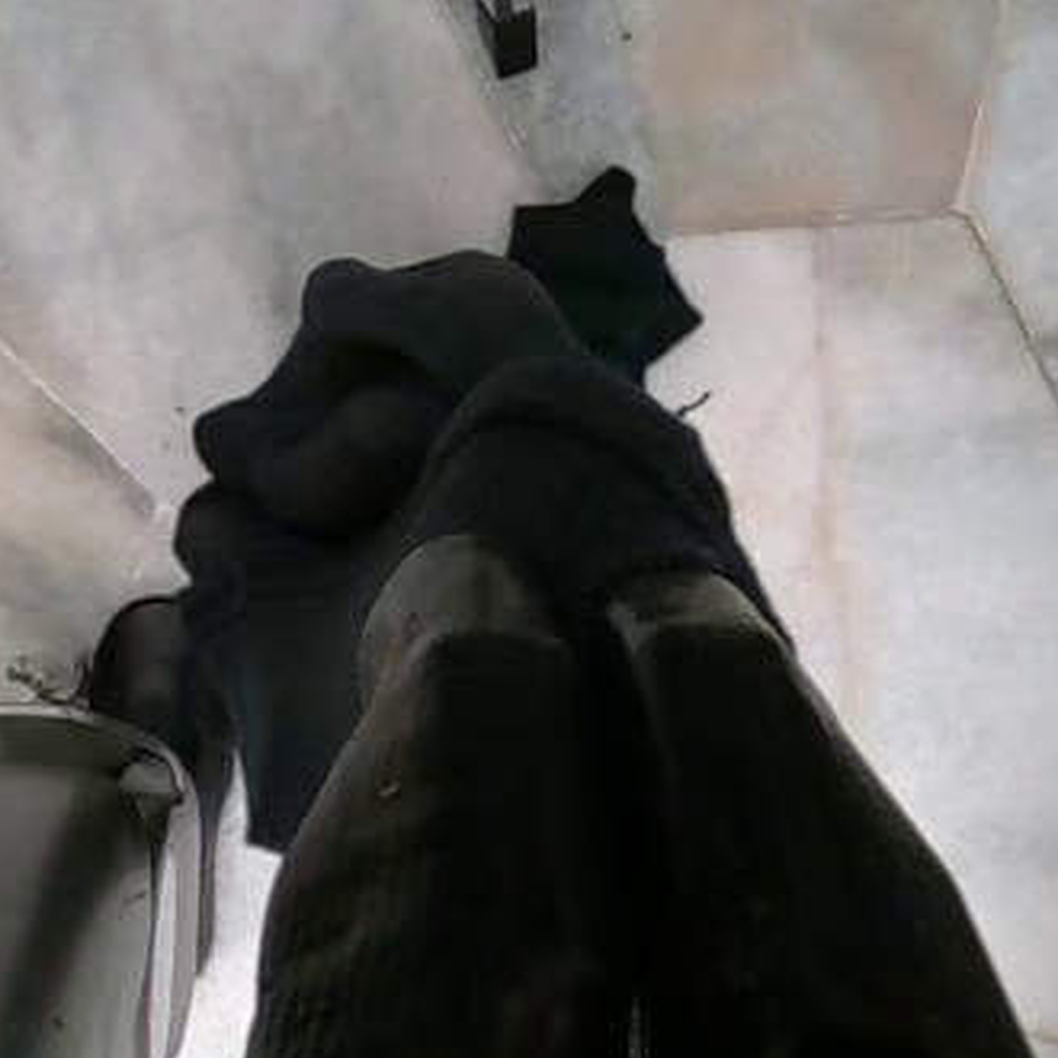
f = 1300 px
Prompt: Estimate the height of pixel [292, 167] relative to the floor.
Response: Its height is 0.000 metres.

